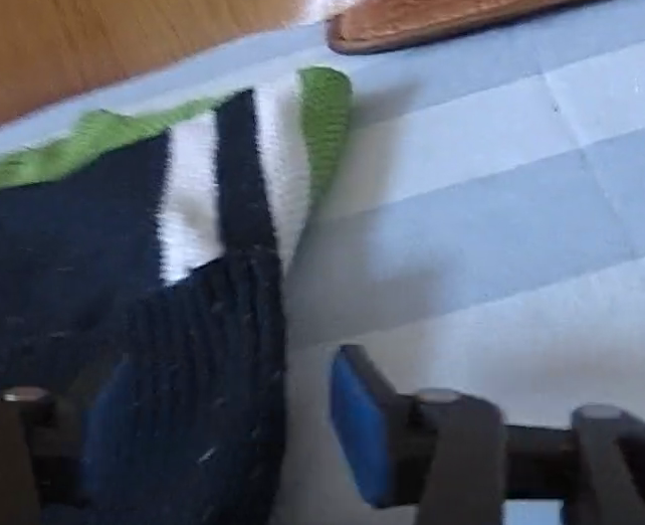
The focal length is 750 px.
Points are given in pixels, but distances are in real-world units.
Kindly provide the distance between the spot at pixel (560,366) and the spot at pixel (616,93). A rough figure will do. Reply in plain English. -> The segment joining the spot at pixel (560,366) and the spot at pixel (616,93) has a length of 12 cm.
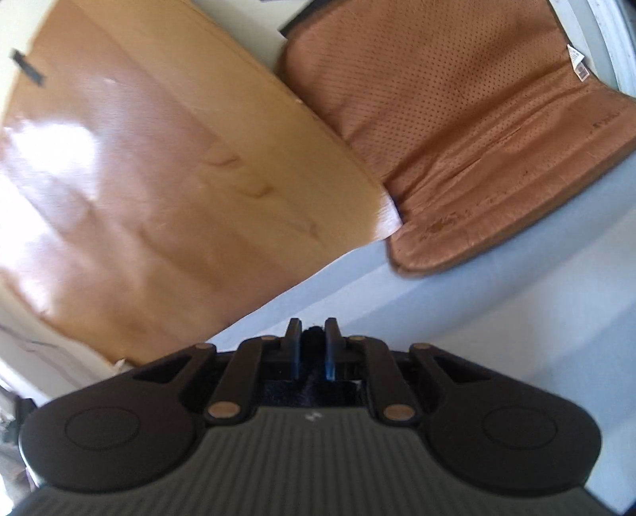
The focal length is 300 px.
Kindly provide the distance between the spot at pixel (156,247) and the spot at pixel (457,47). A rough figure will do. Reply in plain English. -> The segment joining the spot at pixel (156,247) and the spot at pixel (457,47) has a length of 41 cm.
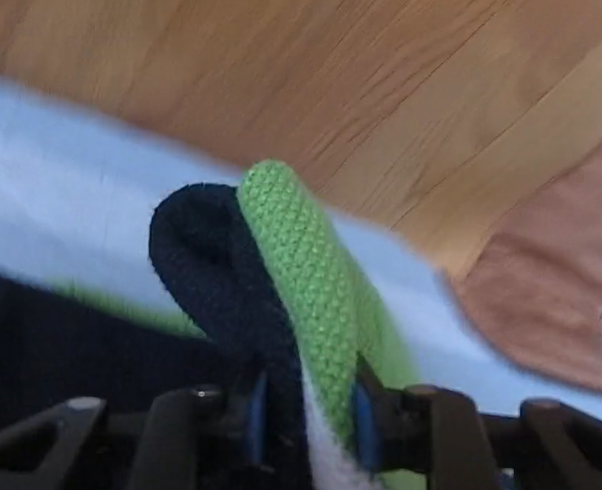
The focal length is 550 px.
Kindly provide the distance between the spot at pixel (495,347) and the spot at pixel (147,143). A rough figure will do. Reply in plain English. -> The segment joining the spot at pixel (495,347) and the spot at pixel (147,143) has a length of 36 cm.
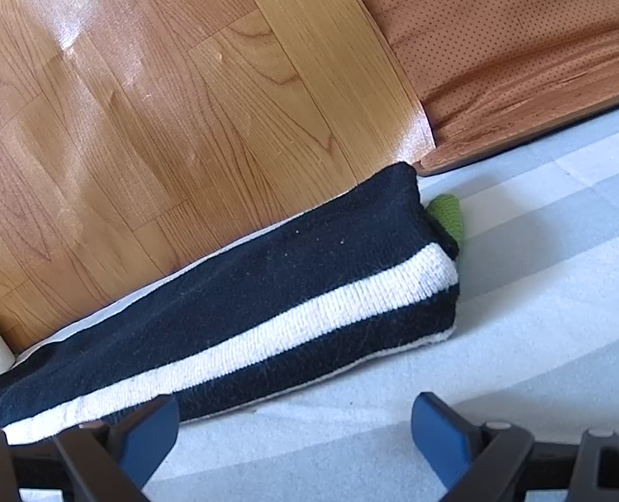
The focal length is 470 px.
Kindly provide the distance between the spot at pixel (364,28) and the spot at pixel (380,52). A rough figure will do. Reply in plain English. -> The segment joining the spot at pixel (364,28) and the spot at pixel (380,52) has a length of 3 cm.
